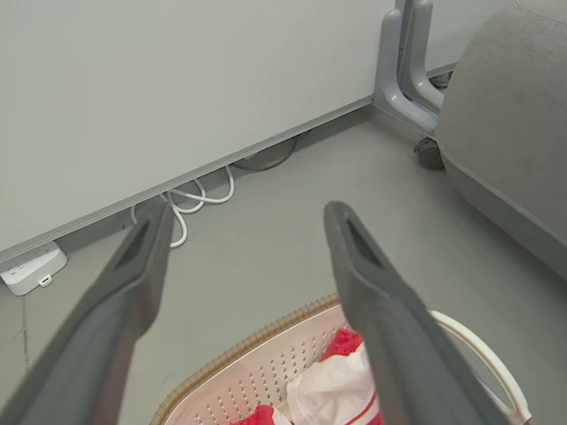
depth of the basket at (221, 401): 39.4 centimeters
pixel (501, 69) camera distance: 46.4 centimeters
pixel (185, 364) / the basket at (221, 401) distance: 14.5 centimeters
